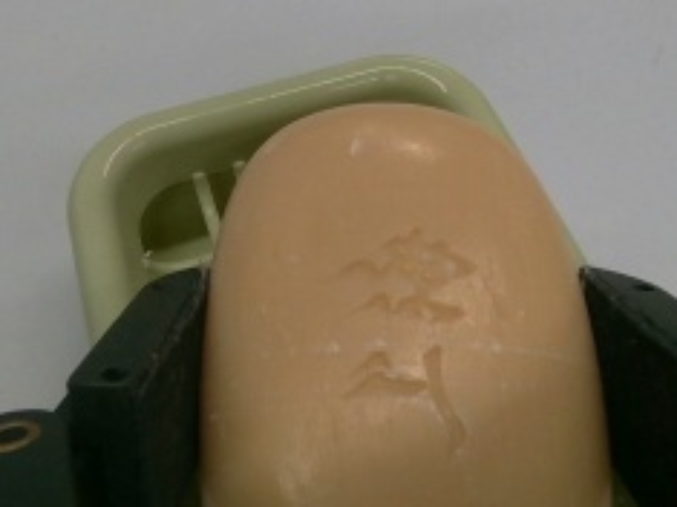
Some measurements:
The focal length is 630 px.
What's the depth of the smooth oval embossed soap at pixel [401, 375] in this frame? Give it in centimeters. Roughly 7.2 cm.
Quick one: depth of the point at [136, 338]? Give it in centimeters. Depth: 7.5 cm.
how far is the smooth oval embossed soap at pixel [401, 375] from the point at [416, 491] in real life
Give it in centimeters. Around 1.3 cm, point to point.
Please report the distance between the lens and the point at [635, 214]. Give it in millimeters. Roughly 153 mm from the viewpoint.
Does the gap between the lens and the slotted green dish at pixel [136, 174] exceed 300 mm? nope
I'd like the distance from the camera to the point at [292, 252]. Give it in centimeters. That's 8.2 cm.
